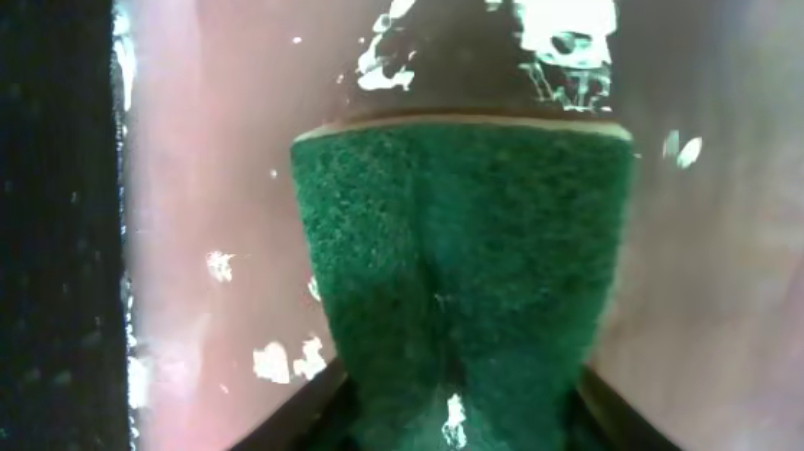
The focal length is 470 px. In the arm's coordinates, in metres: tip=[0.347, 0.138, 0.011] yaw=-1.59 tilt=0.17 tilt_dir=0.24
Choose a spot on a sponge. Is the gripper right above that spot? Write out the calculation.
Sponge: at (462, 206)
Where the gripper would land: (454, 373)
Gap right in the picture: about 0.002 m
Gap up in the picture: about 0.036 m
Picture right, in the arm's axes = (cos(yaw), sin(yaw)) = (cos(-1.59), sin(-1.59)) = (-0.019, -1.000)
Picture up, in the arm's axes = (-sin(yaw), cos(yaw)) = (1.000, -0.019)
Move = gap right * picture right + gap up * picture up = 0.002 * (-0.019, -1.000) + 0.036 * (1.000, -0.019) = (0.036, -0.003) m
Target = tip + move = (0.347, 0.138) + (0.036, -0.003) = (0.383, 0.135) m
Distance to move = sqrt(0.036^2 + (-0.003)^2) = 0.036 m
Lined up (within 0.02 m)? 0.036 >= 0.02, so no
